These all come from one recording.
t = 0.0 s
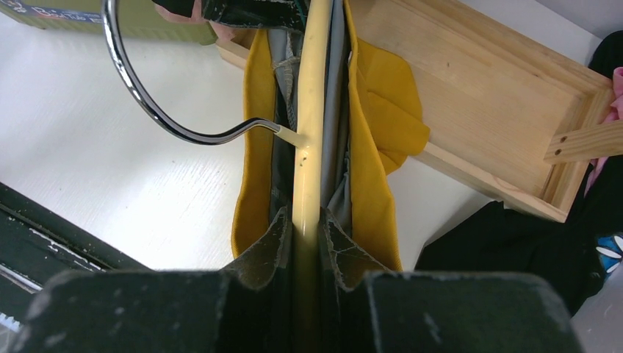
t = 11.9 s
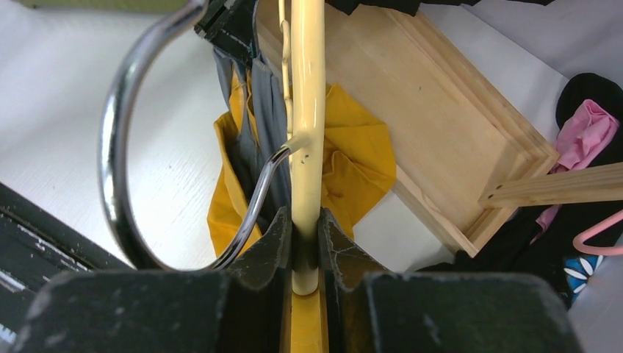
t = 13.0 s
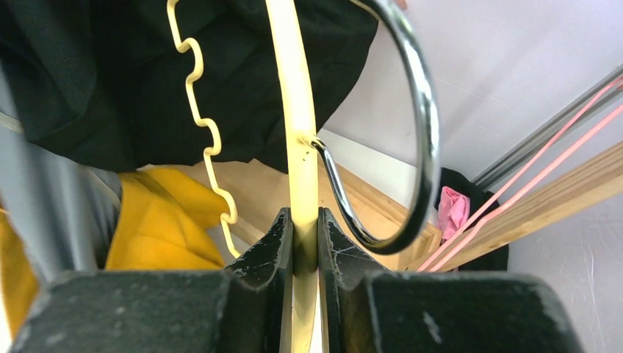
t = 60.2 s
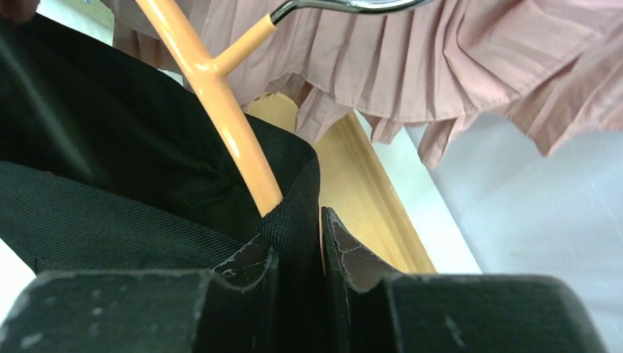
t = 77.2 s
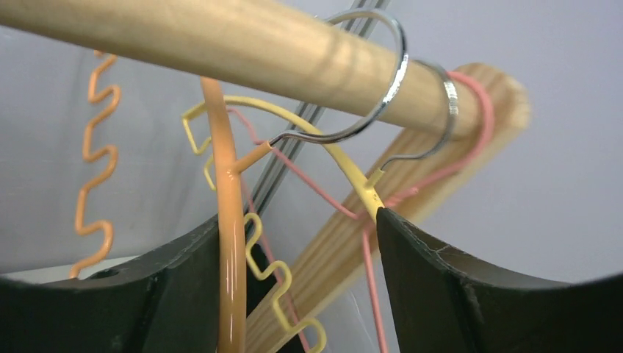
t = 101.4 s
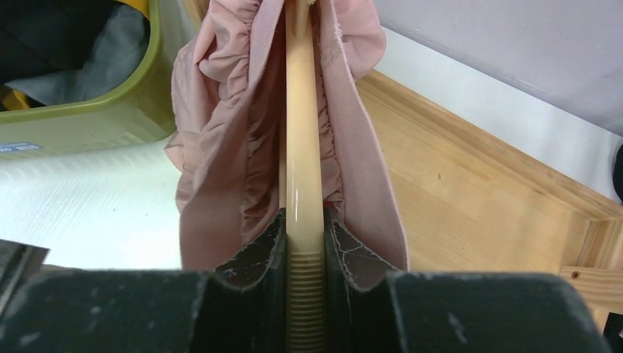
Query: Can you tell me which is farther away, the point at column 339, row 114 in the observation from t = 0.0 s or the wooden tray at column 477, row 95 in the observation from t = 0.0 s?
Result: The wooden tray at column 477, row 95 in the observation from t = 0.0 s is more distant.
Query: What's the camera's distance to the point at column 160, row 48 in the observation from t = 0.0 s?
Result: 49.4 centimetres or so.
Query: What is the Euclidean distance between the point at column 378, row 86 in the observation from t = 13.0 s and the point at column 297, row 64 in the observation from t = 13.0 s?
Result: My estimate is 57.3 centimetres.
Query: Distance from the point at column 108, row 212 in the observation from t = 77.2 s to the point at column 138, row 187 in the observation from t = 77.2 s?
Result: Looks like 6.7 centimetres.
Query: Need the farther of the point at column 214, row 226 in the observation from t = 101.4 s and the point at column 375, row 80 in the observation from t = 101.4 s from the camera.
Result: Probably the point at column 375, row 80 in the observation from t = 101.4 s.
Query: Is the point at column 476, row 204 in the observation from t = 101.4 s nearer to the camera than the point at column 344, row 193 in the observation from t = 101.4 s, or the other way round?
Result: That would be the point at column 344, row 193 in the observation from t = 101.4 s.
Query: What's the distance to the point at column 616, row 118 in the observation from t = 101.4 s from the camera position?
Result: 47.6 centimetres or so.
